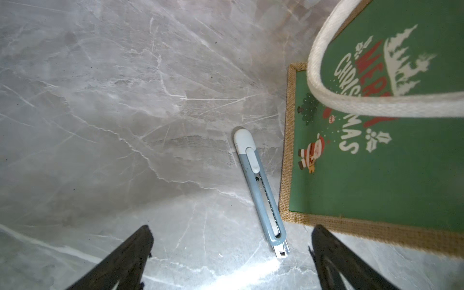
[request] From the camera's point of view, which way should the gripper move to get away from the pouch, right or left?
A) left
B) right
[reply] A)
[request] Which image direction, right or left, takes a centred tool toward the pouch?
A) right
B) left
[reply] A)
